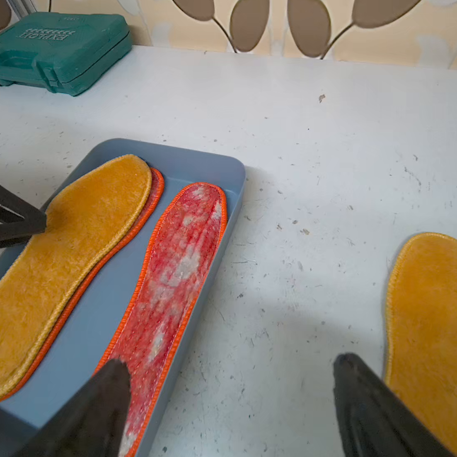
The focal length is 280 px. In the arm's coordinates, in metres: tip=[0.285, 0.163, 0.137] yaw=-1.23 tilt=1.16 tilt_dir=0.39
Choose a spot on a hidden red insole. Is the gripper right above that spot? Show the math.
Hidden red insole: at (155, 189)
Going straight down, the gripper lands at: (248, 420)
Offset right in the picture ≈ -0.095 m
Offset up in the picture ≈ 0.202 m
Picture right, in the arm's axes = (cos(yaw), sin(yaw)) = (cos(-1.23), sin(-1.23)) = (0.334, -0.942)
Picture up, in the arm's axes = (-sin(yaw), cos(yaw)) = (0.942, 0.334)
Move = offset right · picture right + offset up · picture up = -0.095 · (0.334, -0.942) + 0.202 · (0.942, 0.334) = (0.159, 0.157) m
Target = tip + move = (0.285, 0.163) + (0.159, 0.157) = (0.444, 0.320) m
Length of the move = √(0.159² + 0.157²) = 0.223 m
Lined up (within 0.02 m)? 0.223 ≥ 0.02, so no
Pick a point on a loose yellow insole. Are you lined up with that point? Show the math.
Loose yellow insole: at (442, 317)
Going straight down, the gripper lands at: (248, 420)
Offset right in the picture ≈ 0.153 m
Offset up in the picture ≈ 0.059 m
Picture right, in the arm's axes = (cos(yaw), sin(yaw)) = (cos(-1.23), sin(-1.23)) = (0.334, -0.942)
Picture up, in the arm's axes = (-sin(yaw), cos(yaw)) = (0.942, 0.334)
Move = offset right · picture right + offset up · picture up = 0.153 · (0.334, -0.942) + 0.059 · (0.942, 0.334) = (0.107, -0.124) m
Target = tip + move = (0.285, 0.163) + (0.107, -0.124) = (0.392, 0.039) m
Length of the move = √(0.107² + (-0.124)²) = 0.164 m
Lined up (within 0.02 m)? 0.164 ≥ 0.02, so no
